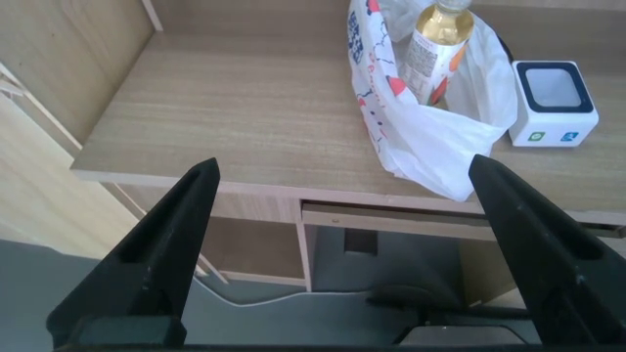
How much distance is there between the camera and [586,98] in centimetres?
42.1

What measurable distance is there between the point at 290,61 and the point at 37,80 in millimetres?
346

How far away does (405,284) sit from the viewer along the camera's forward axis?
3.365 feet

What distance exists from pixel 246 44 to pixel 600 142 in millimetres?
572

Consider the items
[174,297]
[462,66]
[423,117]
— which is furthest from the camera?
[462,66]

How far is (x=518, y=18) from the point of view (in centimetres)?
63.3

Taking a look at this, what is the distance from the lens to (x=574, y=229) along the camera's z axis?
8.8 centimetres

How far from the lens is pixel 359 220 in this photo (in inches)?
19.96

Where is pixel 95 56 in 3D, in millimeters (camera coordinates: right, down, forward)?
(-326, -189, 477)

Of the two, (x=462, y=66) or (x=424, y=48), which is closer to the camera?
(x=424, y=48)

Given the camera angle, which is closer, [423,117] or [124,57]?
[423,117]

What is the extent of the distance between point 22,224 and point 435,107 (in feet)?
3.188

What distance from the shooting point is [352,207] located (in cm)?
49.5

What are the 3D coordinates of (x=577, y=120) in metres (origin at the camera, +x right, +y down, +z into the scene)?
(0.338, -0.080, 0.413)

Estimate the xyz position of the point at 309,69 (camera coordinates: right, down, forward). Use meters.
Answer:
(-0.007, -0.186, 0.532)

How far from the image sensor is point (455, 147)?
12.94 inches

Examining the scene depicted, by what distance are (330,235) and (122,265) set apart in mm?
1059

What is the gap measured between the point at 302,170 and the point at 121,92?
32.2 cm

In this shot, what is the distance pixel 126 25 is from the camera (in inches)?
20.78

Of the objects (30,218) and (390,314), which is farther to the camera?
(390,314)

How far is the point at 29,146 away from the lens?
460 millimetres

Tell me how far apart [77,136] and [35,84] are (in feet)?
0.289

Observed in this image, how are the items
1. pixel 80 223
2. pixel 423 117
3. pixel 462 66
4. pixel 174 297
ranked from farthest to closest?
pixel 80 223 > pixel 462 66 > pixel 423 117 > pixel 174 297
